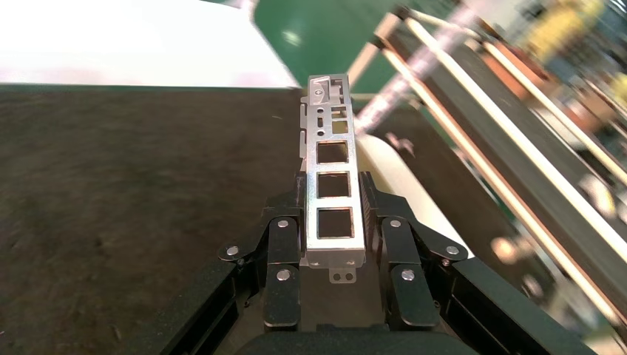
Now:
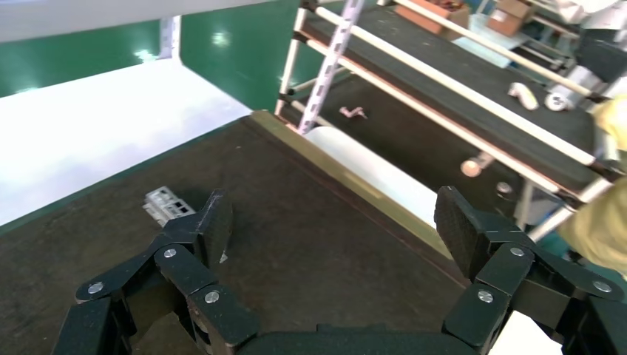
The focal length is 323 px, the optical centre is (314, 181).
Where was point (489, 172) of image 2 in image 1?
[523, 264]
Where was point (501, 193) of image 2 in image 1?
[527, 287]
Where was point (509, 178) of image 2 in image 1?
[540, 276]
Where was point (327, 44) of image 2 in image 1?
[406, 62]
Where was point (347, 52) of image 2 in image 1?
[426, 78]
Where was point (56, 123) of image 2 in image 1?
[88, 17]
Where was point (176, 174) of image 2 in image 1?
[189, 116]
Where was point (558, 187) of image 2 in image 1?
[614, 311]
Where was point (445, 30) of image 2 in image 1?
[528, 95]
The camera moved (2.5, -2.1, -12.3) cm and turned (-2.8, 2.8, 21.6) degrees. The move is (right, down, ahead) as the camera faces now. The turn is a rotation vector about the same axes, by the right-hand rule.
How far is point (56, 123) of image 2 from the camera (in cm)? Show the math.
Same point in image 1: (88, 17)
Lens distortion: small
Corrected for the turn = (88, 17) rotated by (2.8, -2.8, -21.6) degrees = (8, 95)
Disparity in x = 8 − 56 = -48 px
Pixels from centre = 8 − 314 = -306 px
Depth = (focal length × move right − pixels from centre × move ahead) / disparity = (323 × 2.5 − (-306) × (-12.3)) / (-48) = (807.5 − 3763.8) / (-48) = -2956.3 / (-48) = 61.6 cm
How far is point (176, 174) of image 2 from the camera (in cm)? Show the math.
Same point in image 1: (189, 116)
Lens distortion: small
Corrected for the turn = (189, 116) rotated by (2.8, -2.8, -21.6) degrees = (151, 154)
Disparity in x = 151 − 176 = -25 px
Pixels from centre = 151 − 314 = -163 px
Depth = (focal length × move right − pixels from centre × move ahead) / disparity = (323 × 2.5 − (-163) × (-12.3)) / (-25) = (807.5 − 2004.9) / (-25) = -1197.4 / (-25) = 47.9 cm
